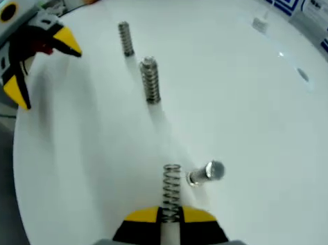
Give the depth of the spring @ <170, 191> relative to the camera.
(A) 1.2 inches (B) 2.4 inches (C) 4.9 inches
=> (C)
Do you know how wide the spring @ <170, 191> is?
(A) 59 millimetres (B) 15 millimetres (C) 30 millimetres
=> (B)
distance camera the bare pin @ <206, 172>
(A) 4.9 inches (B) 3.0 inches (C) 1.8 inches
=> (B)
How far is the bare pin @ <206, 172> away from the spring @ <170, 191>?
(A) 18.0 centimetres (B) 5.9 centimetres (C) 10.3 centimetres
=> (B)
